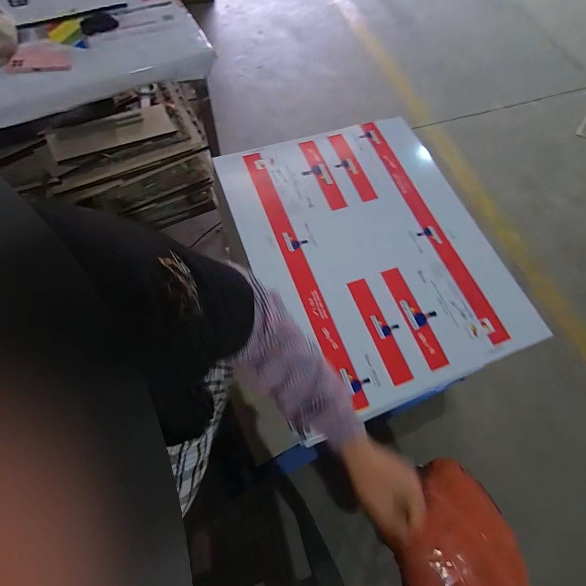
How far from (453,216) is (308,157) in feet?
1.395

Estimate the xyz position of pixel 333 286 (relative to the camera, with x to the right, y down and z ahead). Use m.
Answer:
(0.093, -0.014, 0.731)

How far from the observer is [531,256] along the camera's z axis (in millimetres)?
2288

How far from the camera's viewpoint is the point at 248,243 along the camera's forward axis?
0.772 m

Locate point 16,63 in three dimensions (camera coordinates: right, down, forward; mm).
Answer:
(-810, -672, 922)

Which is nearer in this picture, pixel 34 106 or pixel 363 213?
pixel 363 213

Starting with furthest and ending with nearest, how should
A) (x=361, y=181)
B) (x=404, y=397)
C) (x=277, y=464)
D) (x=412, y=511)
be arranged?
(x=277, y=464) → (x=361, y=181) → (x=404, y=397) → (x=412, y=511)

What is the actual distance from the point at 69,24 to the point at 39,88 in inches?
10.38

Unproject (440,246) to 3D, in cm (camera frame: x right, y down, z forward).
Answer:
(37.0, -11.6, 79.1)

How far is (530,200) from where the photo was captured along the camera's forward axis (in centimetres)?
225.8

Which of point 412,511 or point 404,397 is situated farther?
point 404,397

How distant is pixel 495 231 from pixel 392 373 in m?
2.262

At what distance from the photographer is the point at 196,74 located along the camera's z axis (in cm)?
104.9

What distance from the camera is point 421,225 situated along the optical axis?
827 mm

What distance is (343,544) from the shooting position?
1.432 metres

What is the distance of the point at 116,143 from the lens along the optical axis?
48.65 inches

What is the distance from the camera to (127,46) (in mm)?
1001

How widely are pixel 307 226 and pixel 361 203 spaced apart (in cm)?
17.2

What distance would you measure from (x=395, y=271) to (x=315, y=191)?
0.297 metres

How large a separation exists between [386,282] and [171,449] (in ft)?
2.041

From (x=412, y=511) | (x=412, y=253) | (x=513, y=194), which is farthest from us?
(x=513, y=194)

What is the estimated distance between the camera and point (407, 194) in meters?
0.860

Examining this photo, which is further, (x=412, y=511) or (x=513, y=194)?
(x=513, y=194)
